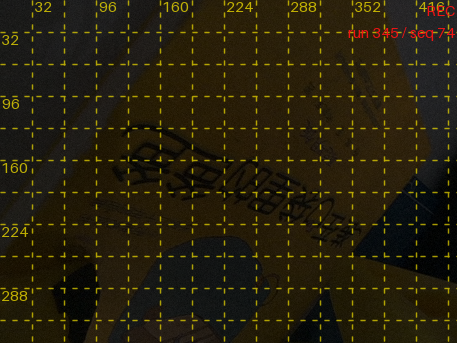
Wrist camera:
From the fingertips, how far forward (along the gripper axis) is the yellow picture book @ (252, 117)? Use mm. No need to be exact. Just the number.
15

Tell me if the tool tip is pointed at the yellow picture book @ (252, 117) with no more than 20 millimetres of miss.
No.

